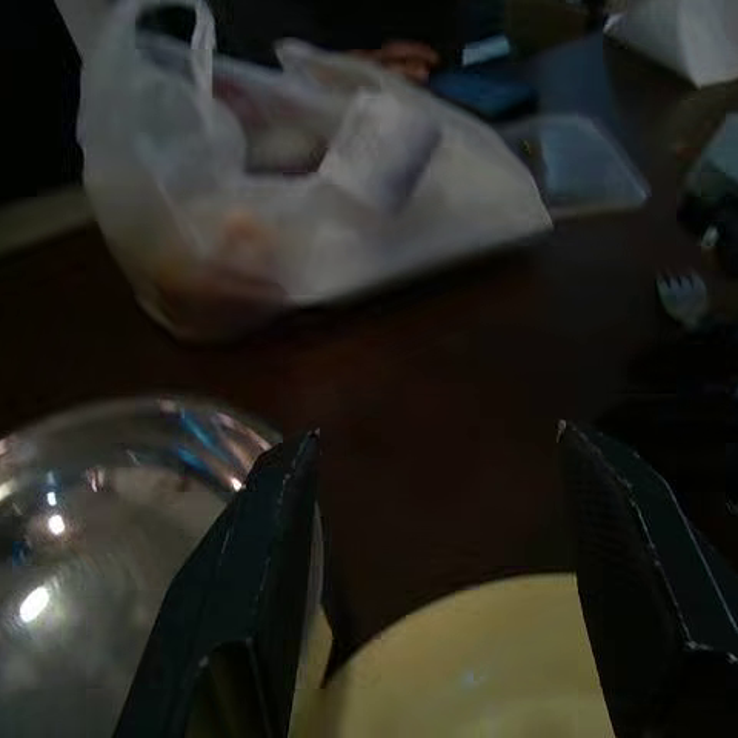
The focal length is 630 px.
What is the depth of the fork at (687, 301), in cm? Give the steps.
Real size: about 2.5 cm
Opposite edges: (661, 304), (708, 299)
Size in pixels = sqrt((708 - 661)^2 + (304 - 299)^2) = 47 px
Depth = focal length * real size / size in pixels = 630 * 2.5 / 47 = 33.5 cm
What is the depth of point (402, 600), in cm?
25.1
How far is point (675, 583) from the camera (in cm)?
6.9
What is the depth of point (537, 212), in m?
0.396
